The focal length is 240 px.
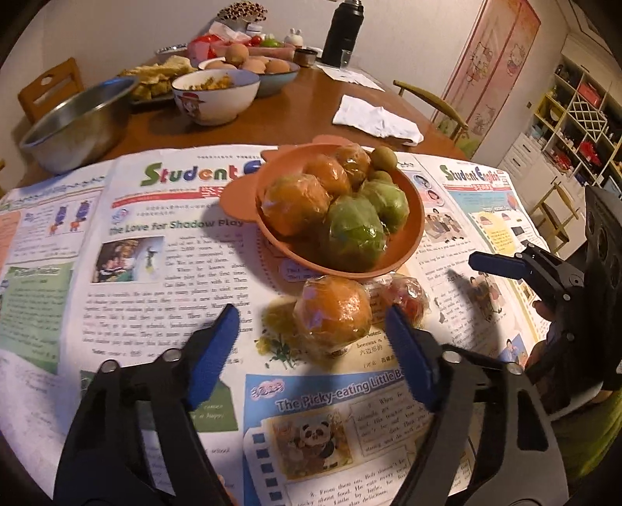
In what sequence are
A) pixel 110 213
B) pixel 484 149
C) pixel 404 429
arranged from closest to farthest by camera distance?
pixel 404 429 < pixel 110 213 < pixel 484 149

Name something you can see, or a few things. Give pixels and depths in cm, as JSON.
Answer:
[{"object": "orange plate", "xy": [412, 230], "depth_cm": 18.3}, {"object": "newspaper", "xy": [156, 273], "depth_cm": 13.4}, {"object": "wrapped red fruit", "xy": [404, 298], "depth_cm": 13.9}, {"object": "wrapped orange", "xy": [331, 311], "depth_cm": 10.9}]

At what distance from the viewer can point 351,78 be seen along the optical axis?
55.7cm

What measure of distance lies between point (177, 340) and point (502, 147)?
3199mm

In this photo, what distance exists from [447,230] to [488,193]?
0.634 feet

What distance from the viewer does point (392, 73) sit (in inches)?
41.79

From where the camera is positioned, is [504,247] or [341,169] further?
[504,247]

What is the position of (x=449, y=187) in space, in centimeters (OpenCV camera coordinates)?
(19.5, -8.6, 28.9)

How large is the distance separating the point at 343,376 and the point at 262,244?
102 mm

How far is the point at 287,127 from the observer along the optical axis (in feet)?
0.935

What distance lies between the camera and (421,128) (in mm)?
422

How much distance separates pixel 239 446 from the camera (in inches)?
3.53

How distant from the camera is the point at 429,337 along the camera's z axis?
0.084 m

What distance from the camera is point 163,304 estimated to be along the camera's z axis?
0.408ft

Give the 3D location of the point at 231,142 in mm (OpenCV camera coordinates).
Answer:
(-89, -120, 241)

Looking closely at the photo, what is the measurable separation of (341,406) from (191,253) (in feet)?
0.442

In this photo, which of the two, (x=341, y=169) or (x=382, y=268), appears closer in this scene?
(x=382, y=268)

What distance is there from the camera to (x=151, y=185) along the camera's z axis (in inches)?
6.78
